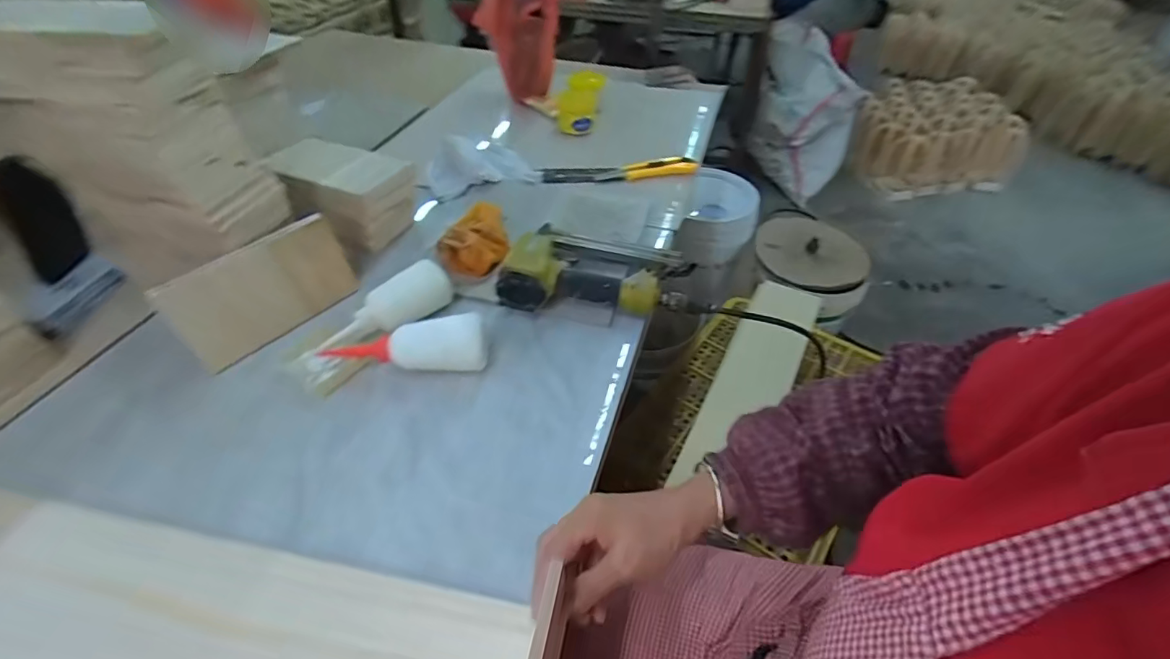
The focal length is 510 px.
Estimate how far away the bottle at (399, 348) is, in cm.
56.9
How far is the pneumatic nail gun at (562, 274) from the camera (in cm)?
65.5
